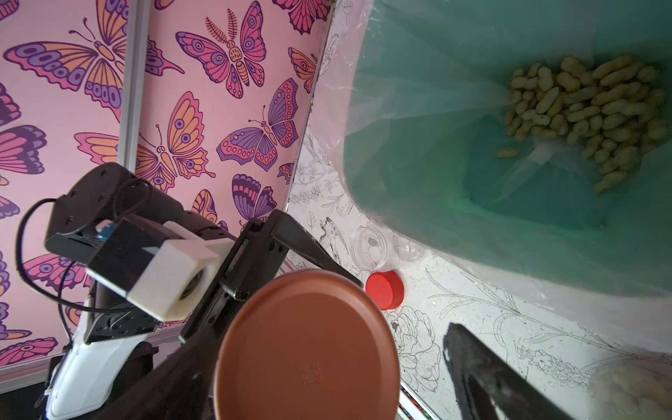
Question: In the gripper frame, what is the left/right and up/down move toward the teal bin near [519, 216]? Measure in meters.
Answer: 0.250 m right and 0.064 m down

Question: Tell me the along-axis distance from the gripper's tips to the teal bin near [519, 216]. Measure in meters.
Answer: 0.216 m

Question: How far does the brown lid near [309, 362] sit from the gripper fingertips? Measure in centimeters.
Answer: 1.9 cm

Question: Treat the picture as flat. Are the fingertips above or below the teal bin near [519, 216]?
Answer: below

